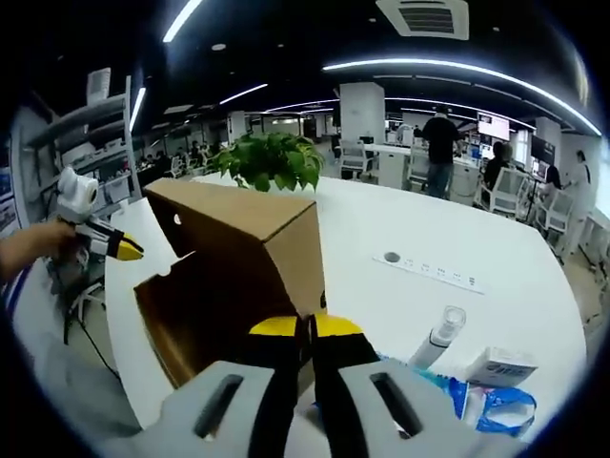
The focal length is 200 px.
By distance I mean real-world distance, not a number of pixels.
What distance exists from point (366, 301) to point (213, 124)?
23.127 ft

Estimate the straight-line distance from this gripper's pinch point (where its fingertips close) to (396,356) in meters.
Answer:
0.207

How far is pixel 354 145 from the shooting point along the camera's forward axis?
10.192 ft

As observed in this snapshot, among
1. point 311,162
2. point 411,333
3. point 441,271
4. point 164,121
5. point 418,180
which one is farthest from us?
point 164,121

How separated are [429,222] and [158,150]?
7034mm

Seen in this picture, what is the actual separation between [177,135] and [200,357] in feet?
22.844

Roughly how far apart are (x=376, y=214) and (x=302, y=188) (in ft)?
0.911

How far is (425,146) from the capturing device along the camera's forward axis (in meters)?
2.485

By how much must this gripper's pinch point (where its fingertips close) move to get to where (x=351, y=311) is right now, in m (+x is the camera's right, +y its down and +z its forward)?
(0.067, 0.093, 0.191)

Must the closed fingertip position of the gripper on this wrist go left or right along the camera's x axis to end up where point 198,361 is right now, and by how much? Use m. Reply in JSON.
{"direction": "left", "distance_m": 0.174}

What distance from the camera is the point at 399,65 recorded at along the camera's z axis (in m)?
3.080

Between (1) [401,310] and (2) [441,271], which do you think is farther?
(2) [441,271]

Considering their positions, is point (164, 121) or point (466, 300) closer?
point (466, 300)

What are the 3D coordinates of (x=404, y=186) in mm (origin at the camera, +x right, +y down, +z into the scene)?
(1535, -607, 2813)

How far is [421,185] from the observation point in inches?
103.66

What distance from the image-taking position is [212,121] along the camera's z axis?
5.494 m

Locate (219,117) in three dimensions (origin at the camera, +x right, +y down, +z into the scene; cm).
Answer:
(-286.6, -359.7, 557.2)

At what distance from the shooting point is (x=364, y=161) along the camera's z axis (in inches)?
120.32

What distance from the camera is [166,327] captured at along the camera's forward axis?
0.875ft

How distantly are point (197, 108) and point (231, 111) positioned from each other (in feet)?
3.829

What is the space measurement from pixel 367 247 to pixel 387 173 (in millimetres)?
2737

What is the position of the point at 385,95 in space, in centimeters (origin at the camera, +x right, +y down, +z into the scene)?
(243.8, -396.1, 485.1)

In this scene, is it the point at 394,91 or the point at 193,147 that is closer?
the point at 394,91

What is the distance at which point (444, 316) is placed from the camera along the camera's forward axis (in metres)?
0.159

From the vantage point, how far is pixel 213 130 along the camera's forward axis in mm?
5636

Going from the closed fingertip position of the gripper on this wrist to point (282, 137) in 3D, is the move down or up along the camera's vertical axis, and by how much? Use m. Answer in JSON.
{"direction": "up", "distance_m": 0.334}

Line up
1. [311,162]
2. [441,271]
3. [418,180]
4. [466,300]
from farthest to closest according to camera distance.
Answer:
[418,180] → [311,162] → [441,271] → [466,300]
